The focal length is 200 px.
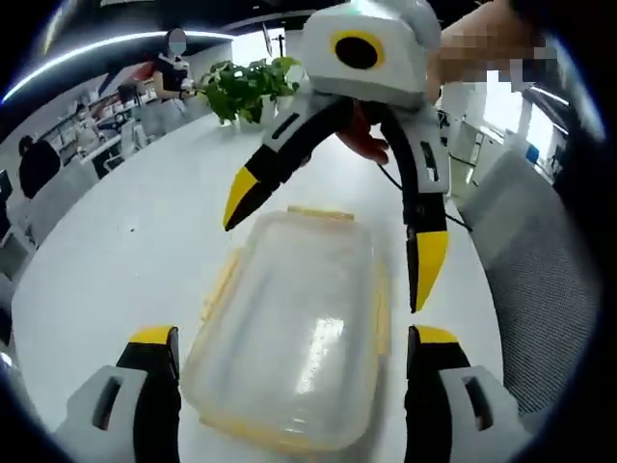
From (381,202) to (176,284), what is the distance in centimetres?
33.1

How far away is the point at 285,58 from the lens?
54.1 centimetres

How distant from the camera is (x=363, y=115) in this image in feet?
0.504

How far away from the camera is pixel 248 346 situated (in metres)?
0.164

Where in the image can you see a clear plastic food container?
[289, 318]

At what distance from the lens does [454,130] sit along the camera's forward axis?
2557 mm

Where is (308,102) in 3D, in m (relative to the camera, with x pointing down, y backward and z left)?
(-0.103, -0.137, -0.004)

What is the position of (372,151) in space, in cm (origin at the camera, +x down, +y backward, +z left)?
(-7.5, -17.0, -6.5)

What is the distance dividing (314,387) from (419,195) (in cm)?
16.6

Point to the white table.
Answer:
(116, 241)

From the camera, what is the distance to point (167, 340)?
7.4 cm

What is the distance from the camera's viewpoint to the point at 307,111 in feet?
0.447

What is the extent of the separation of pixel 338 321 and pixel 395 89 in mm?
196

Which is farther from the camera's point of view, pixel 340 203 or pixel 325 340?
pixel 340 203

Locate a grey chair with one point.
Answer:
[549, 289]

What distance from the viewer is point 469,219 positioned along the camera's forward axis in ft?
0.986

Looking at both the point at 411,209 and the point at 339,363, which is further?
the point at 339,363

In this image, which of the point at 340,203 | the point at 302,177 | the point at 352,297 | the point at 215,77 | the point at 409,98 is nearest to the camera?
the point at 409,98

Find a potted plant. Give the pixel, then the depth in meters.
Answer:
(251, 87), 0.504 meters

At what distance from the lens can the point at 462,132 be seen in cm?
241.3

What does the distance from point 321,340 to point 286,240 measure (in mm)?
134
